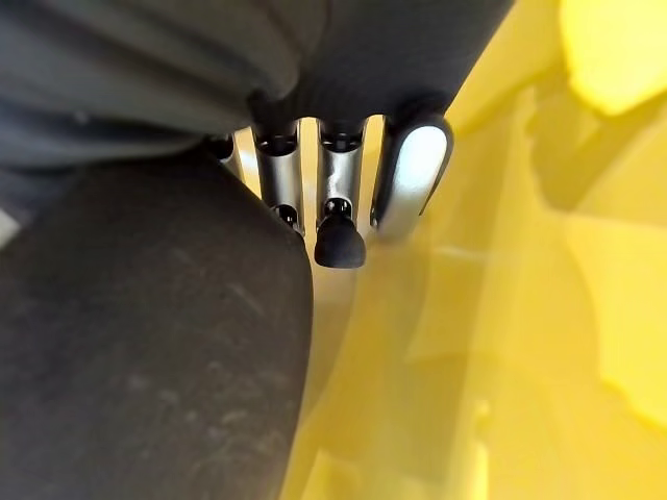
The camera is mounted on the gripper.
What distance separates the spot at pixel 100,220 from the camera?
4.5 centimeters.
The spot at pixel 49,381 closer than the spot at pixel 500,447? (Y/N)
Y.
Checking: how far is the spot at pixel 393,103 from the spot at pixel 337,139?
2.1 centimeters.
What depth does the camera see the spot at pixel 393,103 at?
7.6 centimeters.
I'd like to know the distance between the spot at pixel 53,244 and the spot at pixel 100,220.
0.6 centimeters.
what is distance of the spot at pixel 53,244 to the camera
4.0 centimeters.
